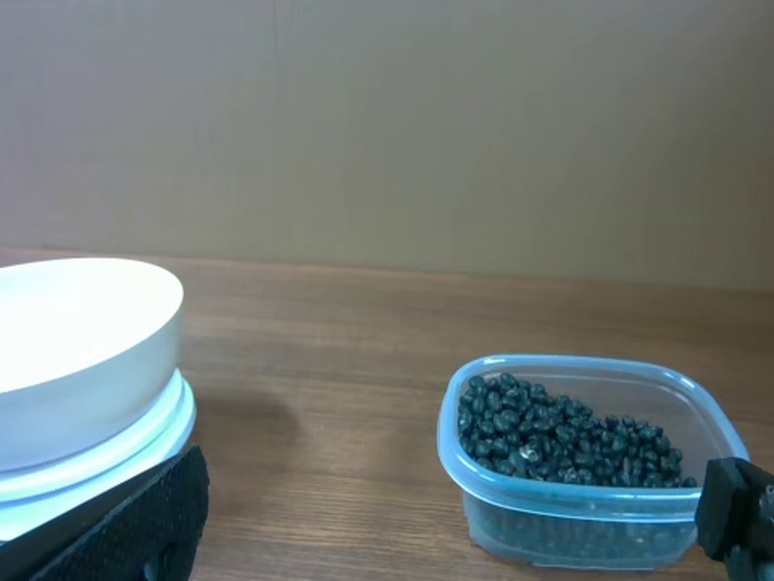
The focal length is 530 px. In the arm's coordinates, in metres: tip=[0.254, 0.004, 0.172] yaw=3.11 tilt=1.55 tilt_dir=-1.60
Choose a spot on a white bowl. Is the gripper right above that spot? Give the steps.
White bowl: at (65, 323)
Where the gripper would land: below the image
Offset right in the image ≈ -0.279 m
Offset up in the image ≈ 0.247 m
Image right, in the arm's axes = (cos(yaw), sin(yaw)) = (cos(3.11), sin(3.11)) = (-1.000, 0.032)
Image up, in the arm's axes = (-sin(yaw), cos(yaw)) = (-0.032, -1.000)
Move = offset right * image right + offset up * image up = -0.279 * (-1.000, 0.032) + 0.247 * (-0.032, -1.000) = (0.271, -0.256) m
Target = tip + move = (0.254, 0.004) + (0.271, -0.256) = (0.525, -0.252) m
Distance to move = sqrt(0.271^2 + (-0.256)^2) = 0.373 m
Lined up (within 0.02 m)? 0.373 >= 0.02, so no
